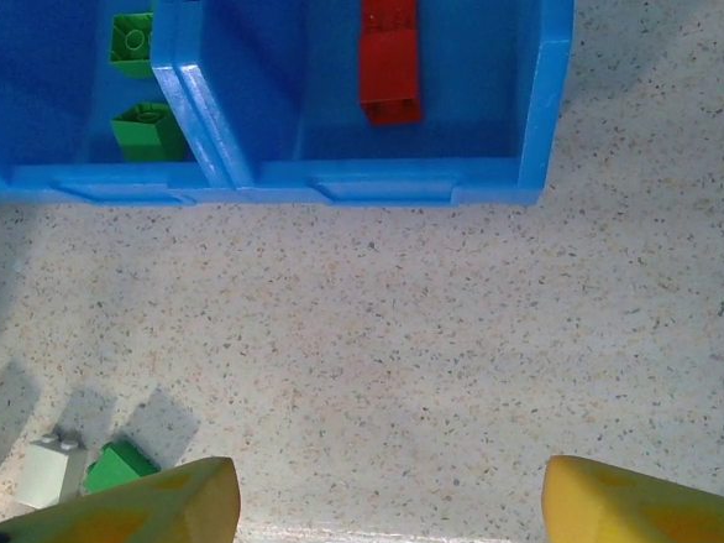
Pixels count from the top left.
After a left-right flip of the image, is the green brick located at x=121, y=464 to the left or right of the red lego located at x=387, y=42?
Right
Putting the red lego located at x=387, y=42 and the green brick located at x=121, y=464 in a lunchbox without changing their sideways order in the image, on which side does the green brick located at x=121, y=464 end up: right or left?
Left
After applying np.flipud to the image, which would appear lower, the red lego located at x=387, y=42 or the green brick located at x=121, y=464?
The red lego
